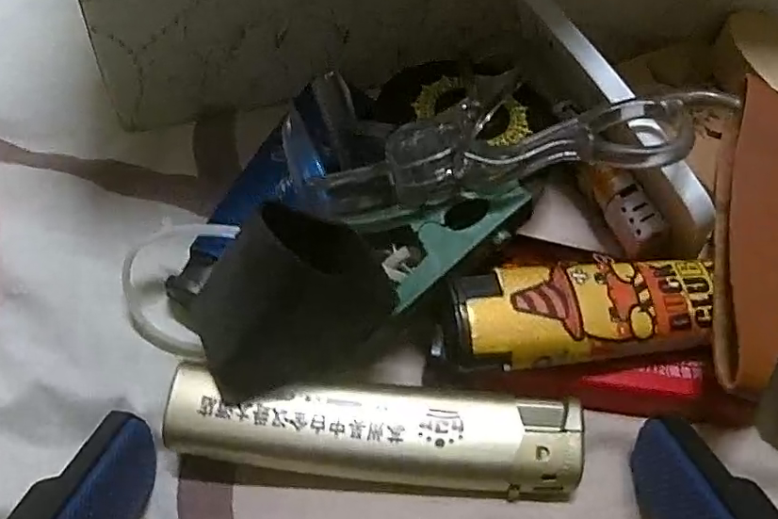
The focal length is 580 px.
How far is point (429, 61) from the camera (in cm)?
15.7
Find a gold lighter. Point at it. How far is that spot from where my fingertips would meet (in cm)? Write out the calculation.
Where the fingertips would meet: pixel (389, 404), depth ~ 13.1 cm
Gold lighter: pixel (377, 433), depth ~ 10.1 cm
Ahead = object depth - fingertip depth = 10.1 - 13.1 = -3.0 cm
Right of the fingertips ~ -0.2 cm
Down from the fingertips ~ -0.2 cm
Distance = sqrt(ahead**2 + right**2 + down**2) = sqrt((-3.0)**2 + (-0.2)**2 + (-0.2)**2) = 3.0 cm
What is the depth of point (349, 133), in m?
0.129
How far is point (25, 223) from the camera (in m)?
0.121
